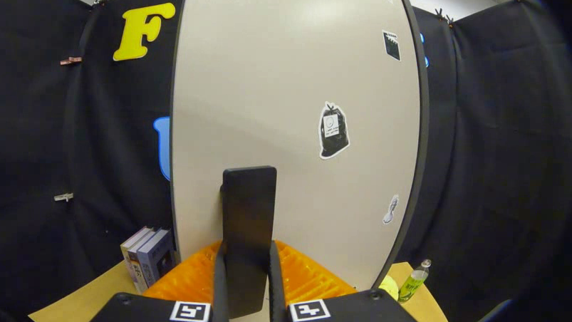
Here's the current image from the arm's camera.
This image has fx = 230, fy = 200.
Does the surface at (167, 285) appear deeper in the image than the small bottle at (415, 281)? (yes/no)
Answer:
No
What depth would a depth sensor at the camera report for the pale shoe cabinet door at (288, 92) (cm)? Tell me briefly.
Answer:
Depth: 15.1 cm.
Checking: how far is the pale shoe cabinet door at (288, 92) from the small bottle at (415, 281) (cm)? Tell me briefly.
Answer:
Somewhere around 75.3 cm.
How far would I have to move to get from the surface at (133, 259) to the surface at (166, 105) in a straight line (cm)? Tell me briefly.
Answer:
approx 60.4 cm
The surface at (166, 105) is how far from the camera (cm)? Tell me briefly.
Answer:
Around 73.5 cm.
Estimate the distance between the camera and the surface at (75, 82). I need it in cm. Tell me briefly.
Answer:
Approximately 61.6 cm.
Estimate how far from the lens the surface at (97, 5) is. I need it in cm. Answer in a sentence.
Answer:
The surface at (97, 5) sits about 57.5 cm away.
